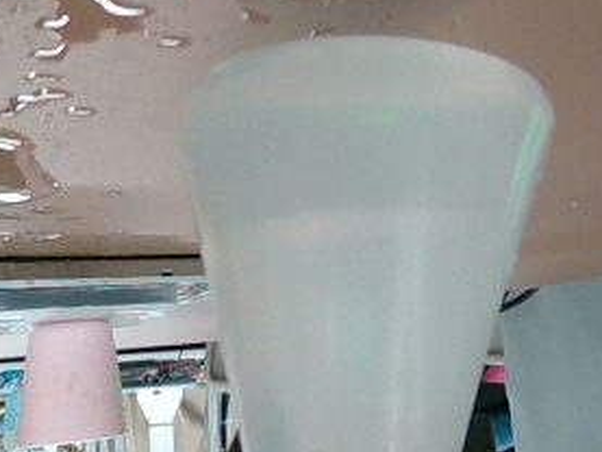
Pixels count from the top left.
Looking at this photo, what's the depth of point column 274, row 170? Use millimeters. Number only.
132
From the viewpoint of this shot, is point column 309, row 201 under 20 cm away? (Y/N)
Y
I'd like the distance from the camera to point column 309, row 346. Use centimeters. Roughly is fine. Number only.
13
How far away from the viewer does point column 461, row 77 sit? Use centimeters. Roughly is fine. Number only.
13
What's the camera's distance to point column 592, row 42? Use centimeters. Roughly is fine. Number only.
26
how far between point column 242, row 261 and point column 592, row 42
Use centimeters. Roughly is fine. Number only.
18
